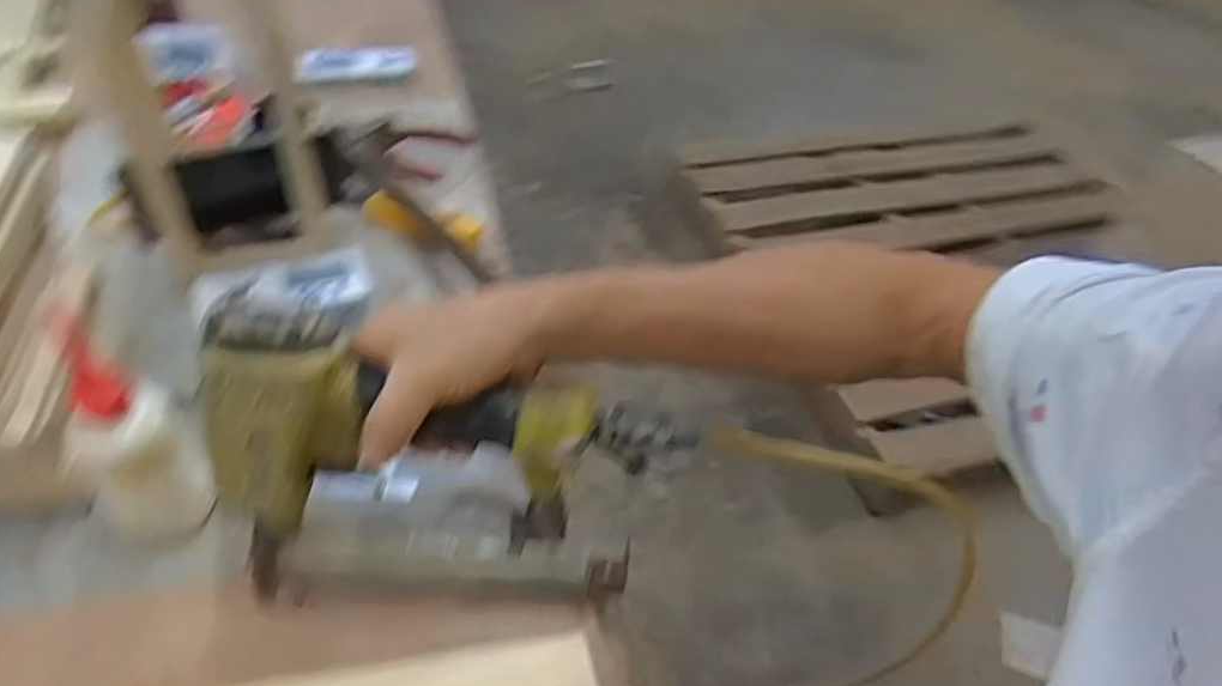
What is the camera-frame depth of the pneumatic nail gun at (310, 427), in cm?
42.1
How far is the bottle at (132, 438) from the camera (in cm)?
43.5
